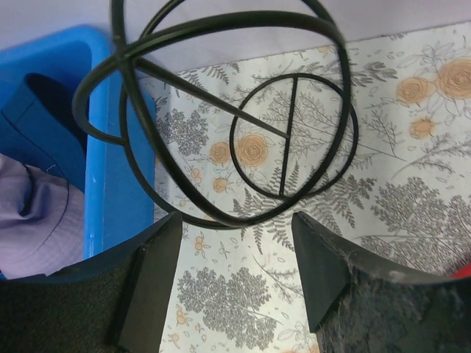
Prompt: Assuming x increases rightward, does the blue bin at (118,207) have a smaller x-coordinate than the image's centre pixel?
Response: Yes

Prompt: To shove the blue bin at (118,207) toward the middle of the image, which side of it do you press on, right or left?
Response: Left

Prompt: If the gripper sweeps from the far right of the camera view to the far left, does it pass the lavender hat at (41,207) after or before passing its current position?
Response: After

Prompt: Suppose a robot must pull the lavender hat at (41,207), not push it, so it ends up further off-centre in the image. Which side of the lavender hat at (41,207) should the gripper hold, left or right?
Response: Left

